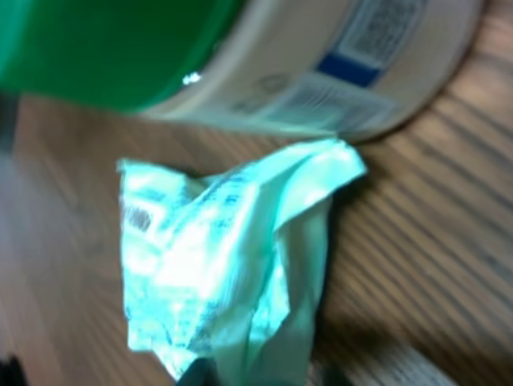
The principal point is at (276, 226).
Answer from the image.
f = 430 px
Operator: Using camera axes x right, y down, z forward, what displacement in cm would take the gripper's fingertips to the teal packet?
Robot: (-1.3, -3.3, 1.6)
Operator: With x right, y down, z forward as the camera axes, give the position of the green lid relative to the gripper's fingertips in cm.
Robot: (-2.2, -5.8, -3.9)
